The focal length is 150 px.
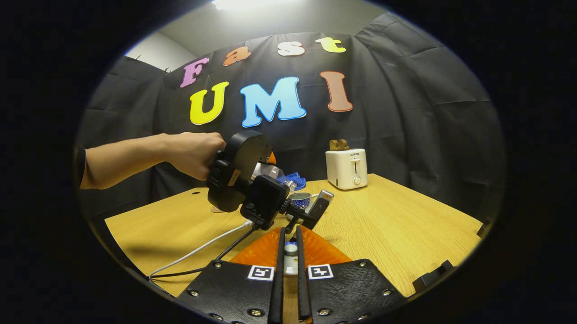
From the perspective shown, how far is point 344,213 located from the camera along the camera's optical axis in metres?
0.326

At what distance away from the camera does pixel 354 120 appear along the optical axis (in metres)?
0.687

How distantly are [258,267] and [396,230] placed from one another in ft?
0.877

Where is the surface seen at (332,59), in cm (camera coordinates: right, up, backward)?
(27.8, 77.3, -65.5)

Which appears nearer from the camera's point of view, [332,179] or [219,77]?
[332,179]

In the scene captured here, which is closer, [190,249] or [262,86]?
[190,249]

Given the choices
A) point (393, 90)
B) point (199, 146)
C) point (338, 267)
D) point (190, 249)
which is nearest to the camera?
point (338, 267)

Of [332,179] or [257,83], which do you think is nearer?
[332,179]

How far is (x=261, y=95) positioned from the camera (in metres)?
0.707

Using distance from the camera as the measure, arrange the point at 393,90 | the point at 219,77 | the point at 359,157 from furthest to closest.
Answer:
the point at 219,77
the point at 393,90
the point at 359,157

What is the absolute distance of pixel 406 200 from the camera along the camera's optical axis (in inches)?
11.65

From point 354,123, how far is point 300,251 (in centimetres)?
76.1

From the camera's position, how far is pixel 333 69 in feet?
2.177

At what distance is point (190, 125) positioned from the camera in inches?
28.74

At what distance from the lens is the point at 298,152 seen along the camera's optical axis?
28.42 inches

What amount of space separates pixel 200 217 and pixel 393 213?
548 mm

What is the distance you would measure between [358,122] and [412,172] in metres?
0.427

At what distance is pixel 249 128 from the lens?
72.7 cm

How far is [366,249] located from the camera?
6.75 inches

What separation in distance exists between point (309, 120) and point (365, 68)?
0.595 metres

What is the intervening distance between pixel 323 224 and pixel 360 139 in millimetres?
592

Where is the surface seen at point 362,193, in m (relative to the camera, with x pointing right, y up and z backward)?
(0.247, -0.108, -0.434)

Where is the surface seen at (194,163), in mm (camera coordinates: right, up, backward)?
(-127, 4, -164)
